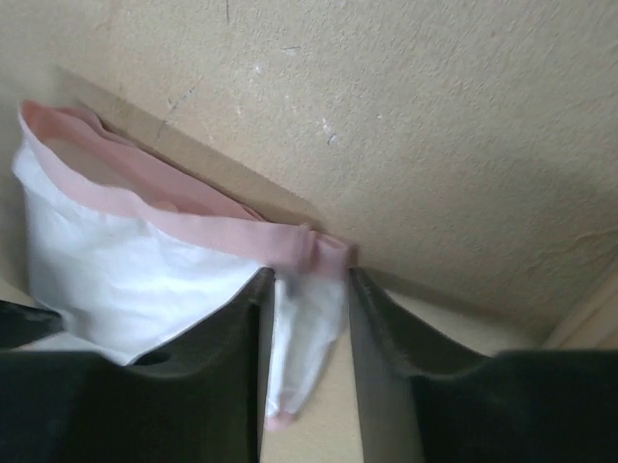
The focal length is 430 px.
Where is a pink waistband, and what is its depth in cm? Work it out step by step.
Position in the image: (206, 219)
Edges: (21, 125), (306, 271)
Span in the image = √((306 - 21)² + (271 - 125)²) = 320 px
True span ≈ 12.4 cm
Distance = focal length · true span / span in the image = 430 · 12.4 / 320 = 16.7 cm
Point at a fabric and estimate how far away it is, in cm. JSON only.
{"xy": [151, 248], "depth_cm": 18.3}
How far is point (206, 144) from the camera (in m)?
0.157
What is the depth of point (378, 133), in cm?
12.7
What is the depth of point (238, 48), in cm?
13.4
